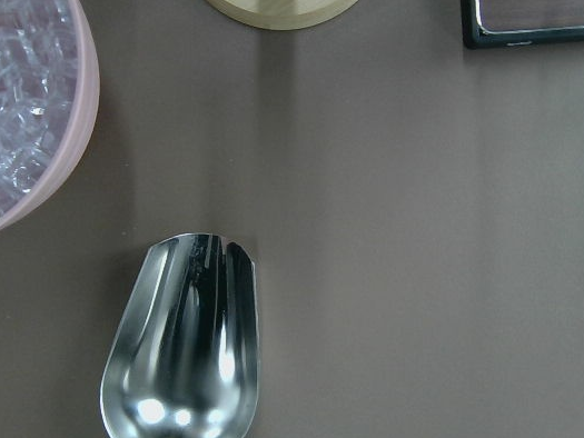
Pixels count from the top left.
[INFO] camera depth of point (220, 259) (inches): 13.5
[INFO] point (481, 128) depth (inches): 13.7
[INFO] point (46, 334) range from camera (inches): 14.0
